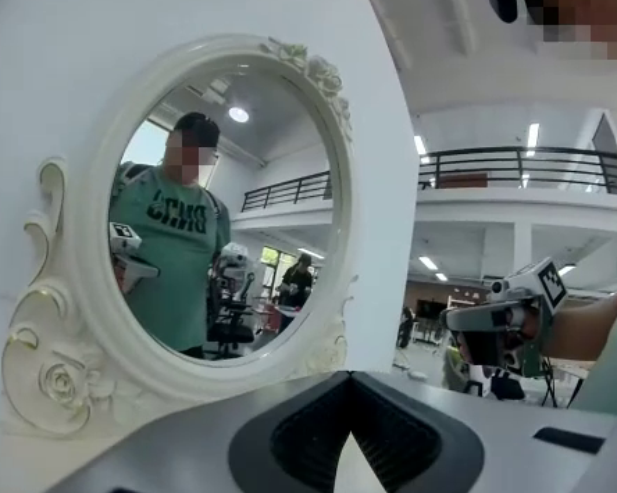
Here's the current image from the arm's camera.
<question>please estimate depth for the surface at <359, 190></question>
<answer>542 mm</answer>
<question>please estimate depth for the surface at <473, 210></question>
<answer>2287 mm</answer>
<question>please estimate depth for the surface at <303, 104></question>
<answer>452 mm</answer>
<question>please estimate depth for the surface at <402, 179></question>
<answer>880 mm</answer>
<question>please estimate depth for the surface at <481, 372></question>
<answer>1005 mm</answer>
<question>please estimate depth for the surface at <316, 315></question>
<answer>470 mm</answer>
